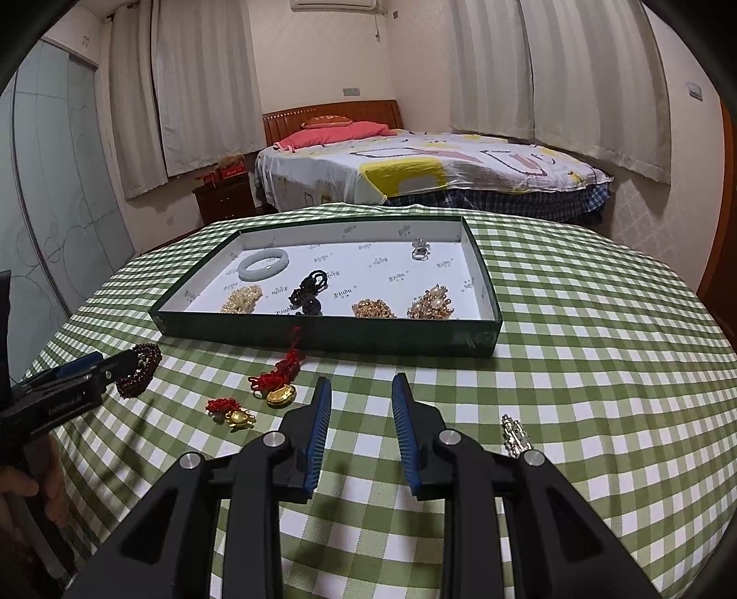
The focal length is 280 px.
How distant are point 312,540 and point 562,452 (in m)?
0.15

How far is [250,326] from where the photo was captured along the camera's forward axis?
217mm

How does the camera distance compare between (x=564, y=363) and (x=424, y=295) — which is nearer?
(x=564, y=363)

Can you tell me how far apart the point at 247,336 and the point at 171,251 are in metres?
0.45

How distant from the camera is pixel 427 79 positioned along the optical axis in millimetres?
1814

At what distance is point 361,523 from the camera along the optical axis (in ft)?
0.38

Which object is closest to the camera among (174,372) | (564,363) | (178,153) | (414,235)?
(564,363)

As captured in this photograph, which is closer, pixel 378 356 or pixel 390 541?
pixel 390 541

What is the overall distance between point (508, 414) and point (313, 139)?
221.0 cm

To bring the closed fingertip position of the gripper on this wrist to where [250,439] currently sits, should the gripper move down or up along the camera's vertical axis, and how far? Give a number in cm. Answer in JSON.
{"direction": "down", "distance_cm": 4.4}

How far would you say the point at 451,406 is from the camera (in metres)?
0.17

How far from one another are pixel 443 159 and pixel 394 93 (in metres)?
2.56

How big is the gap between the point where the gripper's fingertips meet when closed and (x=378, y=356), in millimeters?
82

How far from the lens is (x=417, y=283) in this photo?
0.920ft

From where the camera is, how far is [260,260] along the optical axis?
14.69 inches

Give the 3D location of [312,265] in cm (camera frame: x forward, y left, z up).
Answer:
(33.7, 5.7, 6.2)

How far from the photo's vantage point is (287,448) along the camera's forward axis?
74mm

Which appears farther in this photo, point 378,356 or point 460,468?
point 378,356

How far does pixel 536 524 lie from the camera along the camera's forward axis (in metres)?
0.04

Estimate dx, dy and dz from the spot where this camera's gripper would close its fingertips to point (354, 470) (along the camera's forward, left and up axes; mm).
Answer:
(12, 4, -50)

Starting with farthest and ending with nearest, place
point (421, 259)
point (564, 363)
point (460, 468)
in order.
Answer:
point (421, 259) → point (564, 363) → point (460, 468)

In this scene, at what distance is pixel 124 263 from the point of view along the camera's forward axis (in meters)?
1.72

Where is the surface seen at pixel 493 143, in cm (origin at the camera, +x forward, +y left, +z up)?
(118.1, -71.2, 91.8)

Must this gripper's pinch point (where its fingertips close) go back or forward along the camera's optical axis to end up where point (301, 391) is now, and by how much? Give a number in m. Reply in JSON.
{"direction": "forward", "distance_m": 0.062}

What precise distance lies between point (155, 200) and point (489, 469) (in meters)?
2.82

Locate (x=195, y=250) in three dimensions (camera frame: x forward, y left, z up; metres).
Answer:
(0.470, 0.317, 0.126)

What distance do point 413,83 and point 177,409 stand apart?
3.00m
